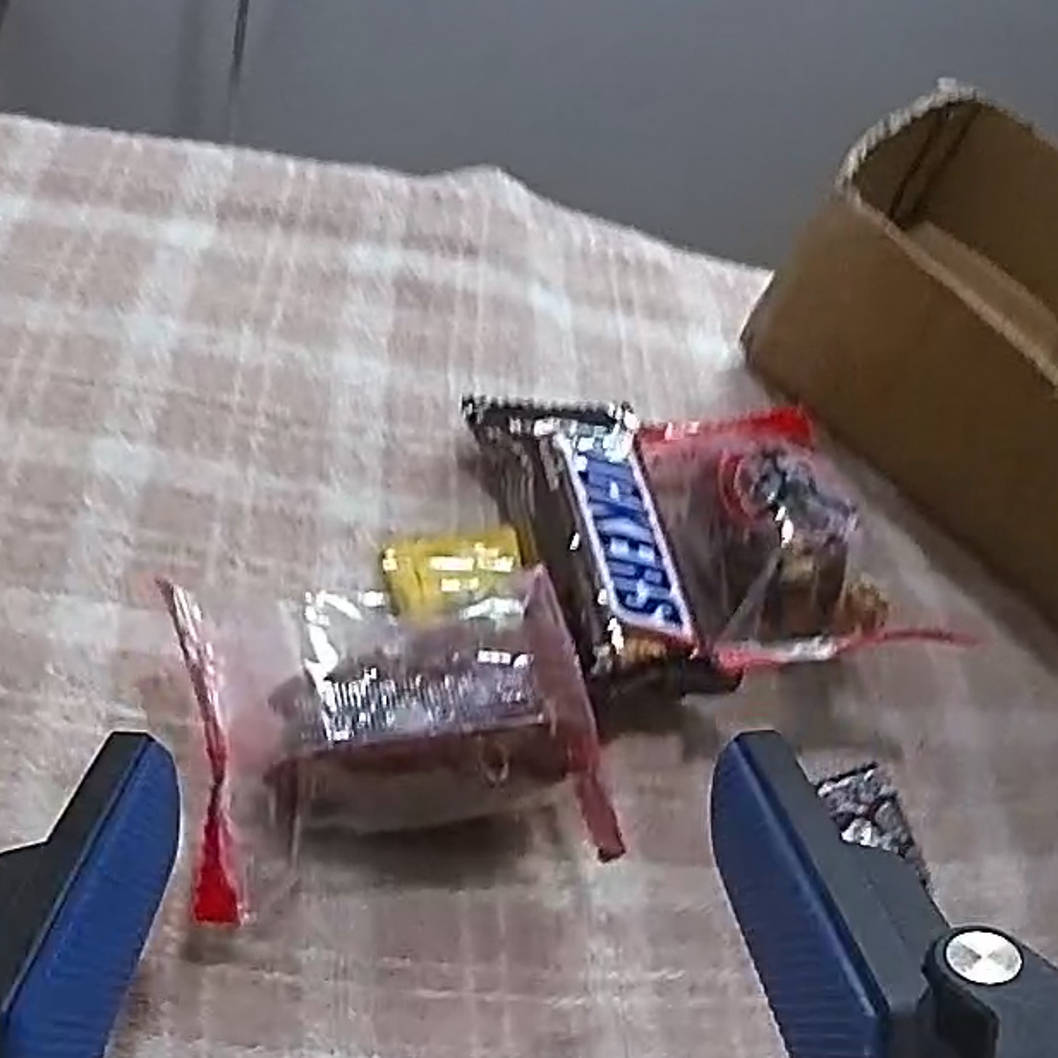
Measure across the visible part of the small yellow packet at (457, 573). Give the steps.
Real size ≈ 2.9 cm
Edges: (380, 582), (522, 566)
Size in the image = √((522 - 380)² + (582 - 566)²) = 143 px
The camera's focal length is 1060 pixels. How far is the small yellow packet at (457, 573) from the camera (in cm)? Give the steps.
Distance from the camera = focal length · real size / size in the image = 1060 · 2.9 / 143 = 21.5 cm
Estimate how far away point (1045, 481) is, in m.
0.23
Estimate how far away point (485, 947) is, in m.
0.16
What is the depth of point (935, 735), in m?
0.22
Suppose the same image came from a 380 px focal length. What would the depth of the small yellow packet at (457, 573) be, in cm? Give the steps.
Distance from the camera = focal length · real size / size in the image = 380 · 2.9 / 143 = 7.7 cm
